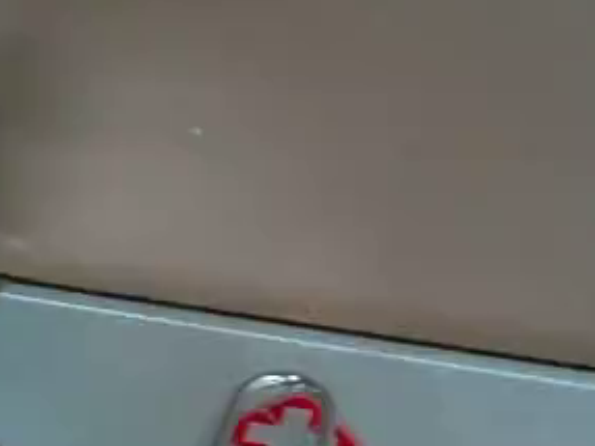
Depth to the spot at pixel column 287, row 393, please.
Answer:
212 millimetres
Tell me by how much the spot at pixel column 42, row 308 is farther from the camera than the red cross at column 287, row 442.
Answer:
49 millimetres
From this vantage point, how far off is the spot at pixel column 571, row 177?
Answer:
217 millimetres
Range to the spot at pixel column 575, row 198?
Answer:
220 millimetres
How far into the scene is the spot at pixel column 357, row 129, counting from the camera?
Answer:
222 millimetres
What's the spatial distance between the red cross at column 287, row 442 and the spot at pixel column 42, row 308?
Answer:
94 millimetres
